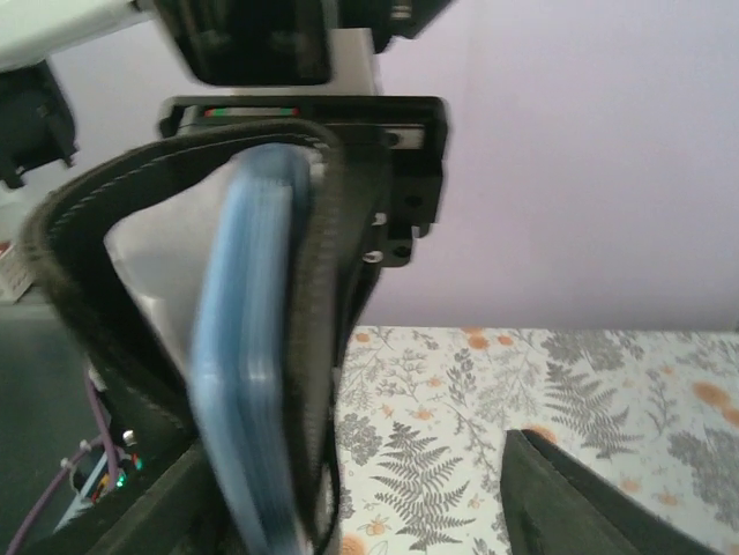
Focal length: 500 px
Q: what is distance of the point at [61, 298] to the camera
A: Its depth is about 7.8 cm.
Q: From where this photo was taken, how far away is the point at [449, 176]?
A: I'd say 66.2 cm.
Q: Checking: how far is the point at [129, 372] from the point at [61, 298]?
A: Roughly 1.6 cm.
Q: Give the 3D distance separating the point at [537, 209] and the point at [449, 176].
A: Somewhere around 13.0 cm.
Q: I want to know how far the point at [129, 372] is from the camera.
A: It's about 8.0 cm away.
